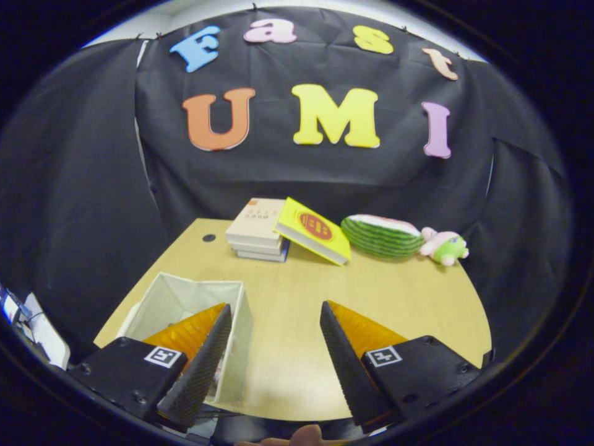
### how far away is the yellow book seen at (x=314, y=230) from the camera in this shot
(in centimetres) Digits only.
64.3

### How far is the tabletop seen at (x=306, y=322) to the point at (x=145, y=161)? (in centimetres) Digits only.
111.2

### closer one? the watermelon plush seen at (x=381, y=235) / the tabletop seen at (x=306, y=322)
tabletop

### The point at (x=225, y=214) is how far from the camera? (in centimetres) Digits only.
95.9

